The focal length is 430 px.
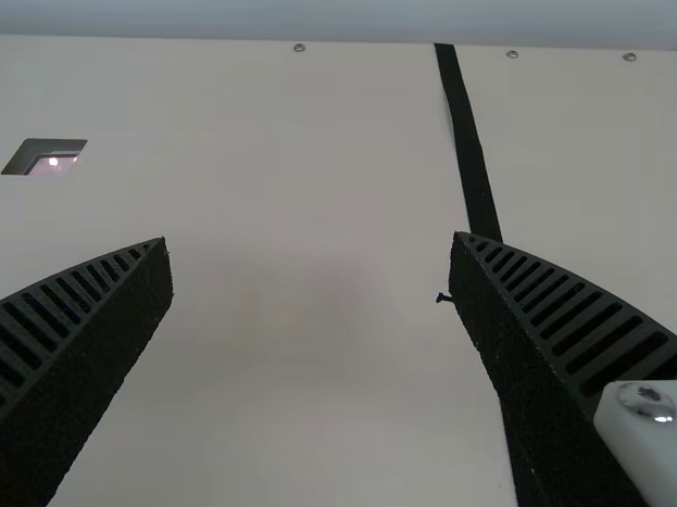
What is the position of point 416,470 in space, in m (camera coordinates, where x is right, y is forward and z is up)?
(0.044, 0.242, -0.123)

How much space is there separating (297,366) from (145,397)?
9.6cm

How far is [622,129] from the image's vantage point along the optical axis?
0.42 m

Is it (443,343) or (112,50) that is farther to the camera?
(112,50)

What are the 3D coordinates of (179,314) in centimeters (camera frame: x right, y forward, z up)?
(-11.1, 29.8, -4.3)

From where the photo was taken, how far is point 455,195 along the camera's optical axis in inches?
14.47

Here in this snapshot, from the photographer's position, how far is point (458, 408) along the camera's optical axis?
262mm

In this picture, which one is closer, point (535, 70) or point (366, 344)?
point (366, 344)

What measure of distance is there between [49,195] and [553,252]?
16.56 inches

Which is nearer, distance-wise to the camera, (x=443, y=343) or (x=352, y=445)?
(x=352, y=445)

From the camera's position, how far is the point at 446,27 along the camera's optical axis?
0.54m

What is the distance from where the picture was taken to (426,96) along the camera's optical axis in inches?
17.84

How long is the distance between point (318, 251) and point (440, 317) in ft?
0.34

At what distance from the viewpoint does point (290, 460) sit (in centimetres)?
24.4

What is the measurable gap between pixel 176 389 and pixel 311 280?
0.12 meters

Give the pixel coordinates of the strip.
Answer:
(466,132)

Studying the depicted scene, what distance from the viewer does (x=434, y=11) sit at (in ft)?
1.73

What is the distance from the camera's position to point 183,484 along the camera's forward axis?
9.29 inches
